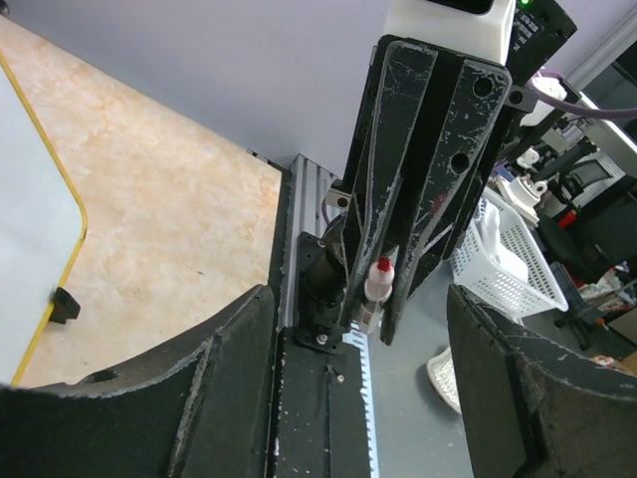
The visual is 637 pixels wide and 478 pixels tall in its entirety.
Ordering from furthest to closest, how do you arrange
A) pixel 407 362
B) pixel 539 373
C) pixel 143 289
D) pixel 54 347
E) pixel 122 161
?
1. pixel 407 362
2. pixel 122 161
3. pixel 143 289
4. pixel 54 347
5. pixel 539 373

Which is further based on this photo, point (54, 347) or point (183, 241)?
point (183, 241)

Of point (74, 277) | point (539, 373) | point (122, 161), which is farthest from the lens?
point (122, 161)

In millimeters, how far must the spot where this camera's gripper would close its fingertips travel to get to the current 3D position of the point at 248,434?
57

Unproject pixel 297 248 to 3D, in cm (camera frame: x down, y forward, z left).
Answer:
(1.3, 62.3, 2.9)

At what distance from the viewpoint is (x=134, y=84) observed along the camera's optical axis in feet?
2.390

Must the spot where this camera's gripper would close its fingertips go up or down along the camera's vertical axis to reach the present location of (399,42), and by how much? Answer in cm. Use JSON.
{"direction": "up", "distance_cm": 10.3}

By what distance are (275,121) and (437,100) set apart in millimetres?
619

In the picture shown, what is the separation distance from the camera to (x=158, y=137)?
24.52 inches

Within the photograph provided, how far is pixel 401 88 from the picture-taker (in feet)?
0.596

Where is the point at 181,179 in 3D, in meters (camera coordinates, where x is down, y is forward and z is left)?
(-0.080, 0.595, 0.182)

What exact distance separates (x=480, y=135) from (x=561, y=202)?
4.579 meters

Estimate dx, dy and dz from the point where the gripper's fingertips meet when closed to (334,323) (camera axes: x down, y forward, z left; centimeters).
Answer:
(9.1, 41.5, -0.9)

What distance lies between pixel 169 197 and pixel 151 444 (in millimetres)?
529

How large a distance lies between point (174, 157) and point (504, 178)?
1.165 m

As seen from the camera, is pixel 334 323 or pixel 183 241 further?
pixel 334 323

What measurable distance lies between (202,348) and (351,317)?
0.289 ft

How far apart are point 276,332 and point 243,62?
439 millimetres

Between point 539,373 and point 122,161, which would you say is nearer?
point 539,373

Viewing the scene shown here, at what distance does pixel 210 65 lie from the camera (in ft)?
2.316

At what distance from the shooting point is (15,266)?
1.080ft

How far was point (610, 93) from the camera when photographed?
2.664 feet

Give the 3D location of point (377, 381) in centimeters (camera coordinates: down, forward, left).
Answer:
(18.6, 55.5, -7.8)

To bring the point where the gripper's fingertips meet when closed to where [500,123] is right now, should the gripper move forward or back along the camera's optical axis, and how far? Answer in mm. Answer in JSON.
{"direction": "forward", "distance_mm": 51}

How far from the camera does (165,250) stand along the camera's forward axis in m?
0.503

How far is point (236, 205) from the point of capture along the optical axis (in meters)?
0.627

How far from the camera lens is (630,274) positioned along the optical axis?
3.780m
